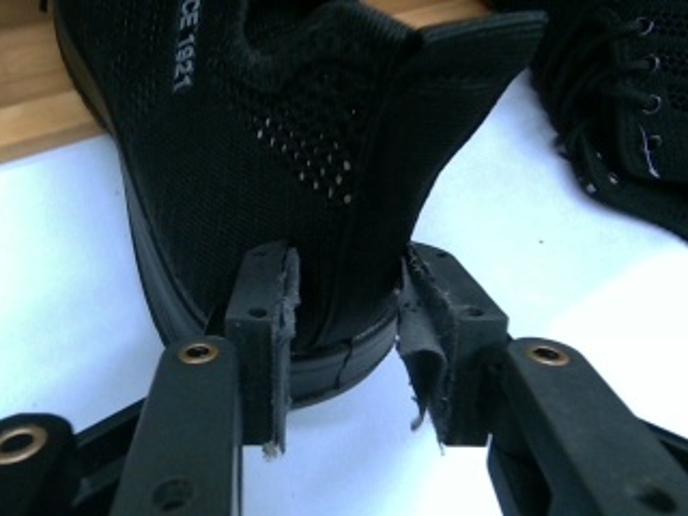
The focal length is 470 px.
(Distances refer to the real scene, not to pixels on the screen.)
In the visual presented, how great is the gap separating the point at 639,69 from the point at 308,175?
0.683 feet

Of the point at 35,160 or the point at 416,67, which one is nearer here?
the point at 416,67

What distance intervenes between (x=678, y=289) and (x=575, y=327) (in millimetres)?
65

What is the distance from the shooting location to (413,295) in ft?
0.31

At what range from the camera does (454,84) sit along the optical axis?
3.07 inches

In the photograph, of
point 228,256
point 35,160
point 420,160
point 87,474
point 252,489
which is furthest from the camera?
point 35,160

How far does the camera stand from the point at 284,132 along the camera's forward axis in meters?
0.09

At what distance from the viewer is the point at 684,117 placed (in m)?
0.23

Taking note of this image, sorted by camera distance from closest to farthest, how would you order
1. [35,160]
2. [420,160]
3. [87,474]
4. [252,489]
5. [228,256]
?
[87,474]
[420,160]
[228,256]
[252,489]
[35,160]

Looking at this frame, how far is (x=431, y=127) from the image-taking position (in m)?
0.08

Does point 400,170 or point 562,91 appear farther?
point 562,91

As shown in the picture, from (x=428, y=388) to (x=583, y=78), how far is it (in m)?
0.23

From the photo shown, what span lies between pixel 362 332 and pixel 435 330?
36mm

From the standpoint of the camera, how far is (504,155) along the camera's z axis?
0.826 feet

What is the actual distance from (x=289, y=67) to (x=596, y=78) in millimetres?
208

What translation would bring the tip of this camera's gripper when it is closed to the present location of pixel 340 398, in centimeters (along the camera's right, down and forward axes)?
(-0.2, 4.1, 4.8)

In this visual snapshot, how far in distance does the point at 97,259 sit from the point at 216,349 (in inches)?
4.85

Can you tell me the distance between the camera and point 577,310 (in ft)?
0.68

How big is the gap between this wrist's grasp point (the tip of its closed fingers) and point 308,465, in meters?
0.07

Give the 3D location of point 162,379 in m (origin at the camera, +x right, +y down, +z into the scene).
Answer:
(-0.025, 0.017, 0.063)

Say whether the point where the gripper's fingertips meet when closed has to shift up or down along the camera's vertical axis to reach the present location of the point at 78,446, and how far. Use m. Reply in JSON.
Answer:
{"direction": "down", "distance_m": 0.017}

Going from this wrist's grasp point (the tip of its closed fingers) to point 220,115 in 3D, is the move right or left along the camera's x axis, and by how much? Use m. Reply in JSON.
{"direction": "left", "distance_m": 0.028}

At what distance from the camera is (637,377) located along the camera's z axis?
0.20 metres

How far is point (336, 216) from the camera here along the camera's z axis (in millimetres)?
92

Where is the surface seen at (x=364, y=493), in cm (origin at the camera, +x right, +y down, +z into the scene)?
(0.6, 7.4, 14.7)

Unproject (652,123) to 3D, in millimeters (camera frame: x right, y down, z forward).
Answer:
(145, -63, 230)

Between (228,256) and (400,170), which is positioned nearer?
(400,170)
